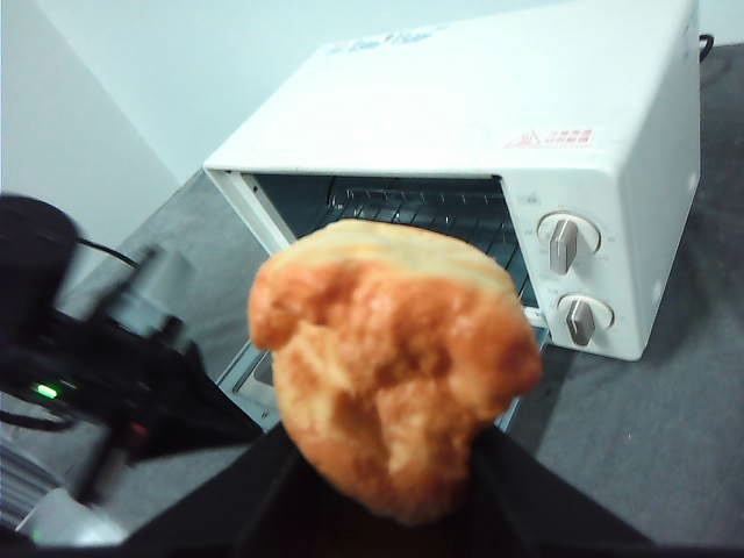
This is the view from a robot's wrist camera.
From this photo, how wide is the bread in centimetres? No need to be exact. 4 centimetres
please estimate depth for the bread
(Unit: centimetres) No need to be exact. I'd estimate 8 centimetres.
